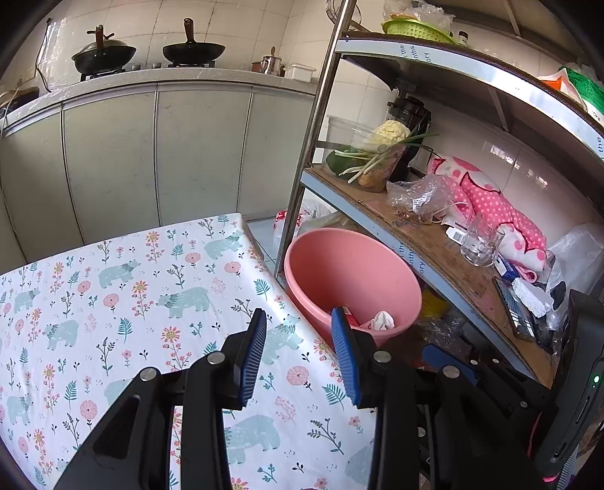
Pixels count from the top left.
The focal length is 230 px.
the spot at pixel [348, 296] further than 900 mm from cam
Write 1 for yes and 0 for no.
0
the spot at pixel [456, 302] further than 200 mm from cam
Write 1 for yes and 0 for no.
1
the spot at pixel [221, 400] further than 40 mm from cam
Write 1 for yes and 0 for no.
1
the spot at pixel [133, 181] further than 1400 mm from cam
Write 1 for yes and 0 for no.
0
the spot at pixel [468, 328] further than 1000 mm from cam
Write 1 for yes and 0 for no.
0
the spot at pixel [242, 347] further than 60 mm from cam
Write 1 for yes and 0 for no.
1
